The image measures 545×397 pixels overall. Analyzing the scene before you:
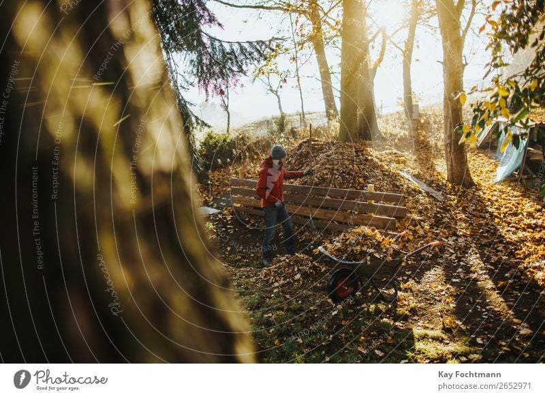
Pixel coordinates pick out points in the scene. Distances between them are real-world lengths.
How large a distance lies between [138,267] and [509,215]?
22.0 feet

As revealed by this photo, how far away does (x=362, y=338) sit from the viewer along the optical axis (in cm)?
343

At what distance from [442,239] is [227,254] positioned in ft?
12.4

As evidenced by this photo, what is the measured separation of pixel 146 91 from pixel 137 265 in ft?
3.77

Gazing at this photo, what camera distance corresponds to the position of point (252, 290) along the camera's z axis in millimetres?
4484

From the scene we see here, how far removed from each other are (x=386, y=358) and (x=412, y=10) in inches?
524

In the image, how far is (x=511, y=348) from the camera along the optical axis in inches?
122

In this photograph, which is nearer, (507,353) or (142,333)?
(142,333)

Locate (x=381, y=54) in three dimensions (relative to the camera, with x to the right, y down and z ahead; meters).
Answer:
(4.51, -5.92, 13.15)

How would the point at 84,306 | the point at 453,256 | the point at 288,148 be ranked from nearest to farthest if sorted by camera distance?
1. the point at 84,306
2. the point at 453,256
3. the point at 288,148

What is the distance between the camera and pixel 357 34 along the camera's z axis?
7504mm

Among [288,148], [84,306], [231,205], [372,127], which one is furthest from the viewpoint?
[372,127]

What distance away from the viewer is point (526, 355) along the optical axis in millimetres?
2965

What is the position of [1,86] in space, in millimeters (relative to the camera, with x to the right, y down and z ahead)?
(-1523, -630, 1792)

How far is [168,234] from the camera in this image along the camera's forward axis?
216 cm

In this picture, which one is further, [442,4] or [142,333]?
[442,4]

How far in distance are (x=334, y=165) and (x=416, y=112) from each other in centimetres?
969

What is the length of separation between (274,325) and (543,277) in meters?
3.56

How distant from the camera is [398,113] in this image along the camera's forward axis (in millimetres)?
17141

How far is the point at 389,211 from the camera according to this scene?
5078mm

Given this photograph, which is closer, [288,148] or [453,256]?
[453,256]

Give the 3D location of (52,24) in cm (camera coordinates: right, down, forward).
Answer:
(-122, -96, 177)

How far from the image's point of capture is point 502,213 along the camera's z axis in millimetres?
6172
